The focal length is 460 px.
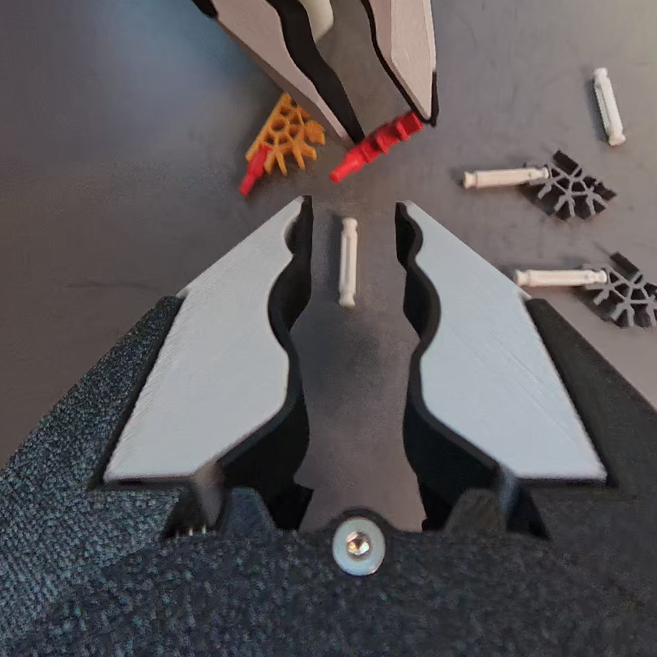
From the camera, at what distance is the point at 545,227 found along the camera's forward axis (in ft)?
0.560

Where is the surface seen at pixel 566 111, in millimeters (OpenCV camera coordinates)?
(101, -93, 174)

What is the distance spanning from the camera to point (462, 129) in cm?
17.7

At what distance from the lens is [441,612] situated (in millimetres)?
52

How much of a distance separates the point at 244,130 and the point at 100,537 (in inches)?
6.39

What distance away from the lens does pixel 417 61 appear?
12.8 centimetres

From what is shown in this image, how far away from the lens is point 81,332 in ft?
0.589

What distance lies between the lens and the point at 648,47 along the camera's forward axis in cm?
17.4

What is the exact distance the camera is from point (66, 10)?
194 millimetres

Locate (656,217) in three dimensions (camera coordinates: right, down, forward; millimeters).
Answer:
(131, -45, 168)

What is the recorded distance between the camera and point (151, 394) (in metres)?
0.079

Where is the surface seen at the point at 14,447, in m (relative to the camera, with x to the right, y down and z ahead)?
(-0.109, 0.038, 0.177)

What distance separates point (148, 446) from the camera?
0.072m

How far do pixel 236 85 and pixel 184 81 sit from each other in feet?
0.075
